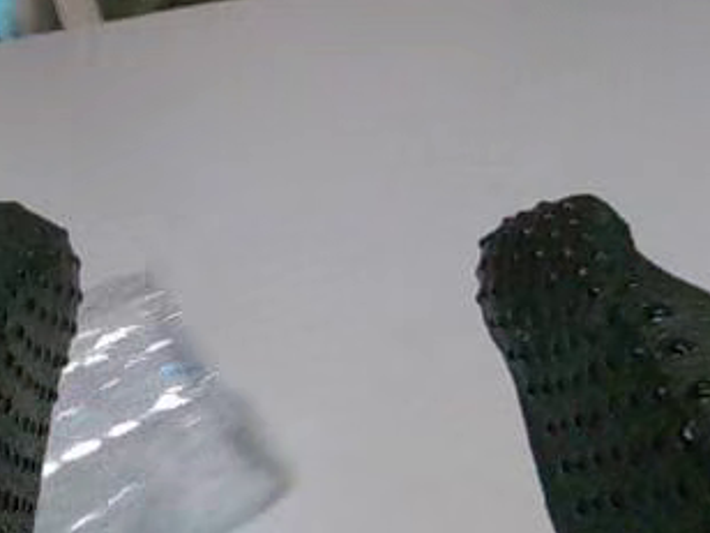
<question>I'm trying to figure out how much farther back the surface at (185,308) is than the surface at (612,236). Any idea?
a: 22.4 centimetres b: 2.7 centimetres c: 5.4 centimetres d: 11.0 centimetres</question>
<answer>a: 22.4 centimetres</answer>
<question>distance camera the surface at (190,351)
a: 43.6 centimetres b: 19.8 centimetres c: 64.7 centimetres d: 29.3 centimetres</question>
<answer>d: 29.3 centimetres</answer>
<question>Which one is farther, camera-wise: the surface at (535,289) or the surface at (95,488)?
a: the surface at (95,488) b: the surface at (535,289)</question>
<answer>a: the surface at (95,488)</answer>
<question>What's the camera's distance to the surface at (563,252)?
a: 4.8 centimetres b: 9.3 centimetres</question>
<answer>b: 9.3 centimetres</answer>
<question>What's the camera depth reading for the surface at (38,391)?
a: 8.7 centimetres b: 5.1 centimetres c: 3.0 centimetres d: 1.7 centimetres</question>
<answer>a: 8.7 centimetres</answer>
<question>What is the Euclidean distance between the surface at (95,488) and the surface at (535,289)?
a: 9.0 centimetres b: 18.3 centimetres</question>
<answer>b: 18.3 centimetres</answer>
